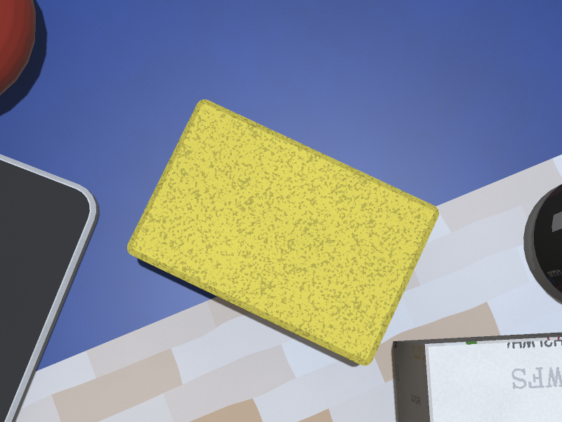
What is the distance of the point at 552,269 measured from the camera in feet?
1.073

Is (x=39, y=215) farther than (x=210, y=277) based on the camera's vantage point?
Yes

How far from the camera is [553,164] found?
359mm

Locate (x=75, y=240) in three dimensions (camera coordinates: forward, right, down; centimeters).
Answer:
(34.8, -7.3, 1.1)

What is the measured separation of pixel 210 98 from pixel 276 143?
0.054m

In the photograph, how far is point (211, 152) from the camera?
0.318 metres

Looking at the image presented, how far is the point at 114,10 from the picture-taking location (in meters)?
0.367

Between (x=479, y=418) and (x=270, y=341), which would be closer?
(x=479, y=418)

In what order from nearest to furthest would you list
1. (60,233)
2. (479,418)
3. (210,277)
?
(479,418) < (210,277) < (60,233)

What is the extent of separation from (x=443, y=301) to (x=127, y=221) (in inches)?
4.64

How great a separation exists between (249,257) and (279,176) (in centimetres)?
2.8

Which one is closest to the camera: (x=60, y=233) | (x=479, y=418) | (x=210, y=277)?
(x=479, y=418)

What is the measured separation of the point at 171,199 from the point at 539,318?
13.9cm

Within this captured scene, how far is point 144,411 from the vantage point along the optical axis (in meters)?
0.349

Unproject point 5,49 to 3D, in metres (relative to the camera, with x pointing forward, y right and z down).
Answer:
(0.323, -0.091, -0.053)

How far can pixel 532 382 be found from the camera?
270 millimetres

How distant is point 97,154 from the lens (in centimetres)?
36.0

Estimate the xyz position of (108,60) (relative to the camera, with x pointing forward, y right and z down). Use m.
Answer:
(0.365, -0.064, -0.056)

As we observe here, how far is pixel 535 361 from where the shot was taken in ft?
0.888

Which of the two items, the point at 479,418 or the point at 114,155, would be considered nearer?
the point at 479,418

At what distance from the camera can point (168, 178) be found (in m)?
0.317

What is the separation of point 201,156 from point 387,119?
0.080 meters

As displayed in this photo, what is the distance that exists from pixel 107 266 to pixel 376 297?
0.103m
